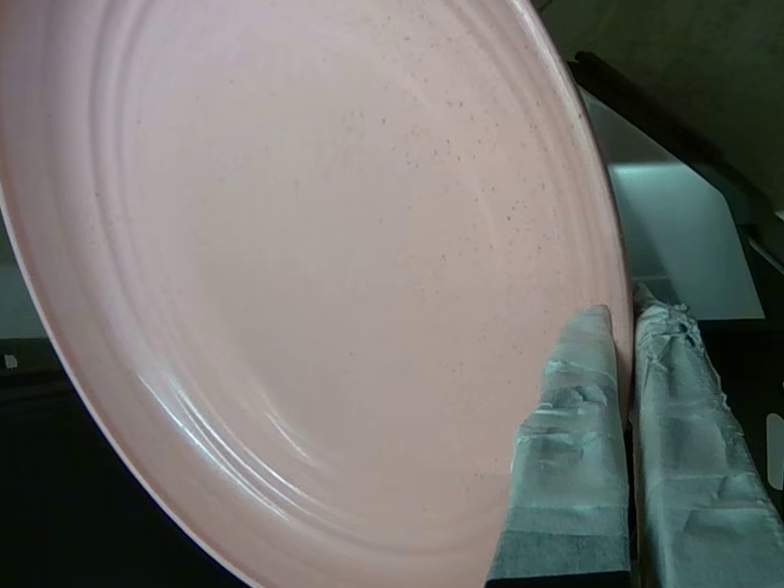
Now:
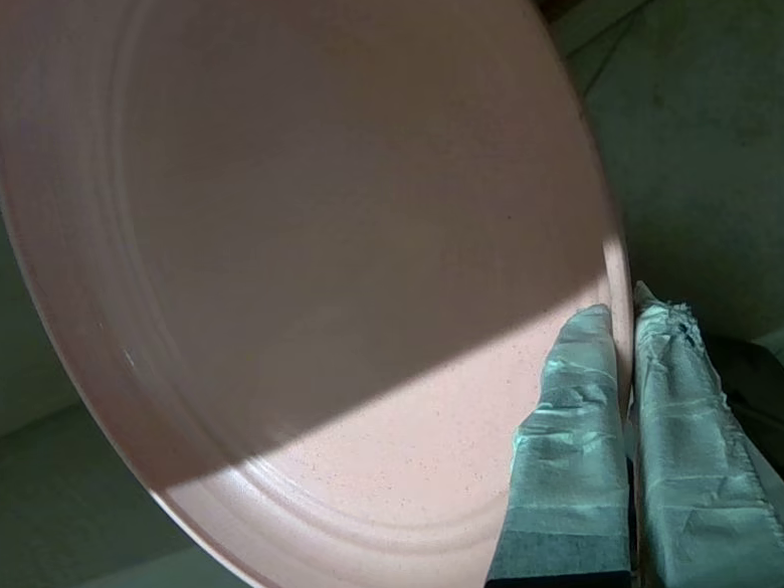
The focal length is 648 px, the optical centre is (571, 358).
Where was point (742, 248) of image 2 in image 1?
out of view
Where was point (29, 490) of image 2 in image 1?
out of view
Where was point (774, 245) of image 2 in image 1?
out of view
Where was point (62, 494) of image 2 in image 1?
out of view
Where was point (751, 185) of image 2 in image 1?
out of view
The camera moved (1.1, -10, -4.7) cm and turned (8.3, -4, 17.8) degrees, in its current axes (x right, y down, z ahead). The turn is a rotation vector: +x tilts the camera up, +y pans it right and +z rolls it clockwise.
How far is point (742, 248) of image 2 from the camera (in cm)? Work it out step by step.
Match in image 1: out of view, so can't triangulate
Depth by eye ≈ 69.7 cm
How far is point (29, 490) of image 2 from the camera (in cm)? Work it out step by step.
Match in image 1: out of view, so can't triangulate
Depth by eye ≈ 92.5 cm
